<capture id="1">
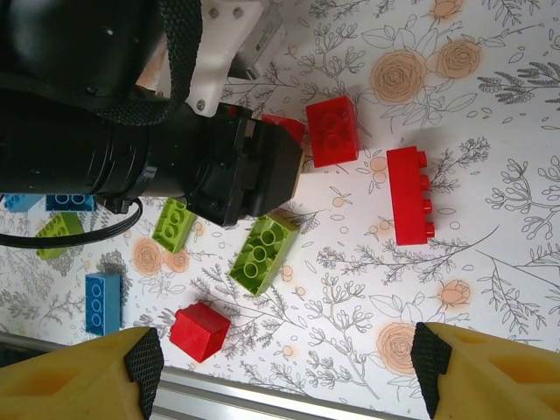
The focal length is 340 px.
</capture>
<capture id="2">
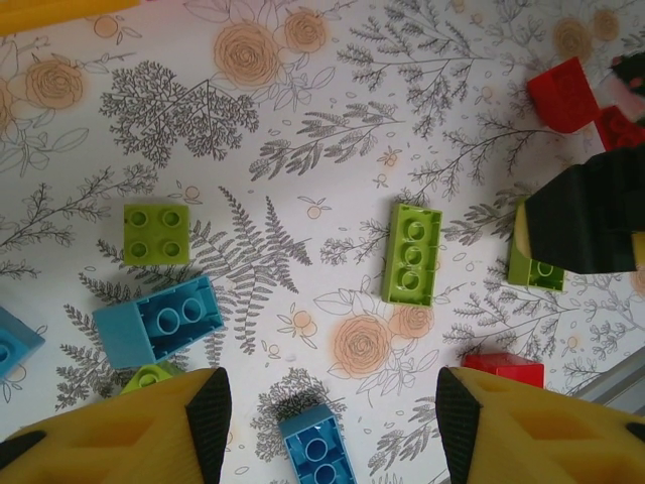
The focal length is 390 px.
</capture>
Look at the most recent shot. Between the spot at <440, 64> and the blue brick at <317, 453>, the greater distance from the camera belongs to the spot at <440, 64>.
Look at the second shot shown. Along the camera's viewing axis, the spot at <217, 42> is 0.234 metres out.
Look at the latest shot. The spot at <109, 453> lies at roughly 0.058 metres from the camera.
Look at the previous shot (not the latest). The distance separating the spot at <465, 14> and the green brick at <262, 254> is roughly 0.229 metres.
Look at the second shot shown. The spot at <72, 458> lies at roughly 0.057 metres from the camera.
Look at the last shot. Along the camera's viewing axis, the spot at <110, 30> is 0.217 metres out.
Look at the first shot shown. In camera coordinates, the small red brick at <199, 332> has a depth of 0.295 metres.
